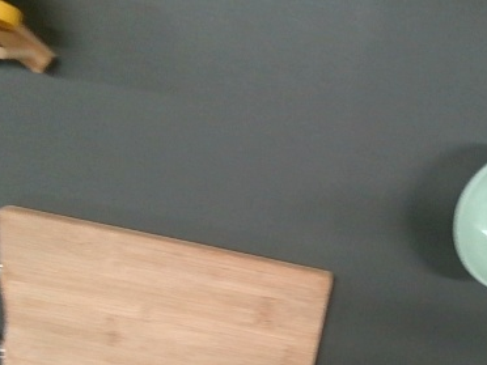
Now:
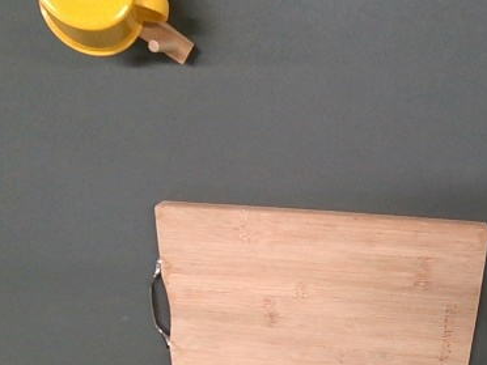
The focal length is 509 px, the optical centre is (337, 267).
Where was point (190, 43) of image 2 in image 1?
[49, 54]
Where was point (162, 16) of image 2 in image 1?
[11, 24]
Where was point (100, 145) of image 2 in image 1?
out of view
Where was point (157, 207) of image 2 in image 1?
[0, 211]
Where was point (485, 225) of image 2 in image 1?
[327, 274]
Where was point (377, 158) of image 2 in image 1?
[230, 196]
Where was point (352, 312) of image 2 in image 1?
[194, 340]
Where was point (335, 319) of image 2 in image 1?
[177, 346]
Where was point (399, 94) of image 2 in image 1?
[256, 139]
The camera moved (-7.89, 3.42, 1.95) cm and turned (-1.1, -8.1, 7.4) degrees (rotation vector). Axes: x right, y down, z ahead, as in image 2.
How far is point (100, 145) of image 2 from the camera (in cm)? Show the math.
Match in image 1: out of view, so can't triangulate
Estimated depth ≈ 50.2 cm
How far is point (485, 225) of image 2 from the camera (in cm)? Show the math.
Match in image 1: (327, 274)
Lens distortion: small
Without the rotation = (327, 274) rotated by (1.1, 8.1, -7.4) degrees = (399, 261)
Parallax in x = 399 - 485 = -86 px
Pixels from centre = 399 - 337 = 62 px
Depth = (focal length * move right - pixels from centre * move ahead) / parallax = (509 * (-7.89) - 62 * 1.95) / (-86) = (-4016.01 - 120.9) / (-86) = -4136.91 / (-86) = 48.1 cm
